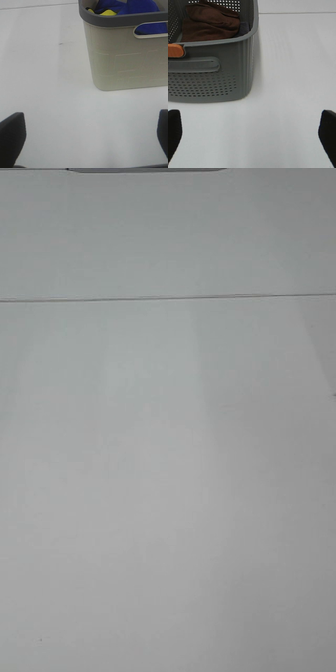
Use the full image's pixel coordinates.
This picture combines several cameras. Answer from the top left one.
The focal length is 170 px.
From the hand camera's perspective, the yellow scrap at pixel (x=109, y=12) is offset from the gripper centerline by 6.9 cm up.
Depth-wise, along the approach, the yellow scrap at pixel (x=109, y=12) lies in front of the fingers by 43.7 cm.
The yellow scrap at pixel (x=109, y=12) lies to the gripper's right.
